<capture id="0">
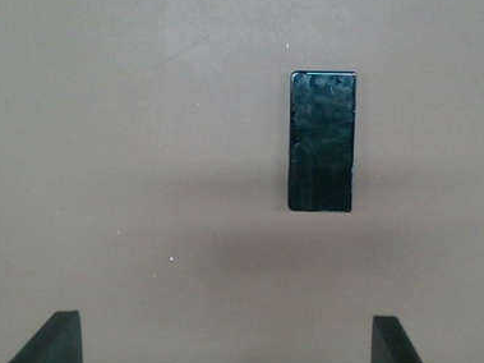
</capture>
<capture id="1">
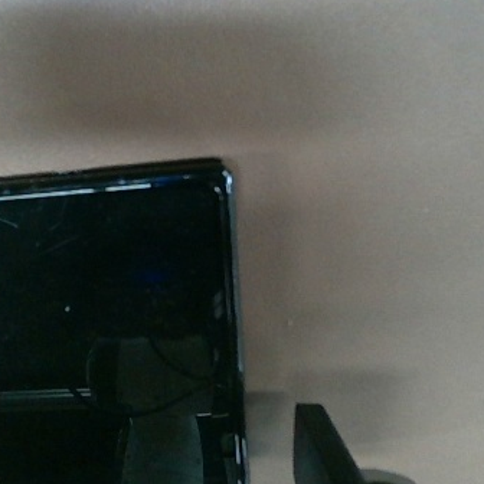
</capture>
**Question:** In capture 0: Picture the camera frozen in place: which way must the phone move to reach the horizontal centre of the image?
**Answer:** left

